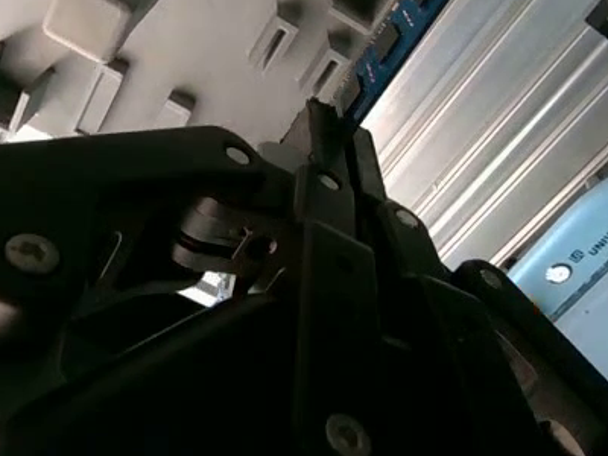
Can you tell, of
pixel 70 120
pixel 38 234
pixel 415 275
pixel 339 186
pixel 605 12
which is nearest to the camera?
pixel 38 234

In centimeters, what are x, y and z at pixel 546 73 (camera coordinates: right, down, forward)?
(15.4, -9.8, 37.8)

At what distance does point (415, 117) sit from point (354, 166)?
0.262 metres

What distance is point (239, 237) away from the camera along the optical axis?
0.397 ft

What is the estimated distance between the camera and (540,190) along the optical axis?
42.8 cm

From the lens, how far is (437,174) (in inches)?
16.60

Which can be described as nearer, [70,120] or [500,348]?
[500,348]

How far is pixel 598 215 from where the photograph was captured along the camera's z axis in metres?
0.399

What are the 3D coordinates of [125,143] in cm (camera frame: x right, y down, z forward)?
(-3.1, -1.5, 10.3)

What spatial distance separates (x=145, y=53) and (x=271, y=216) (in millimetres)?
284

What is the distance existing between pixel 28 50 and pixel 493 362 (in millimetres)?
365

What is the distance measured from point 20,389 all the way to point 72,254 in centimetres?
1.8

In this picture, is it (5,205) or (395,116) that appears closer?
(5,205)

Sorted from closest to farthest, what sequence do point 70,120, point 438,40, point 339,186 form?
point 339,186
point 438,40
point 70,120

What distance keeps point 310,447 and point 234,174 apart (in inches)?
2.42

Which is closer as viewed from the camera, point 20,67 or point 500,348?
point 500,348

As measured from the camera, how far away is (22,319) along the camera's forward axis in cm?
7.1

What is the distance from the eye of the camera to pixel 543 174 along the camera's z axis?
0.420 m

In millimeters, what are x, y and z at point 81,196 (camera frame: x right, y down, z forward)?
(-33, -5, 88)

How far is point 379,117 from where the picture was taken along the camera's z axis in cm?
39.8

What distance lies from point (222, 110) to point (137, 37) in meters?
0.069

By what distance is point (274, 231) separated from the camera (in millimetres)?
120

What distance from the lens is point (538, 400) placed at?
0.355 feet
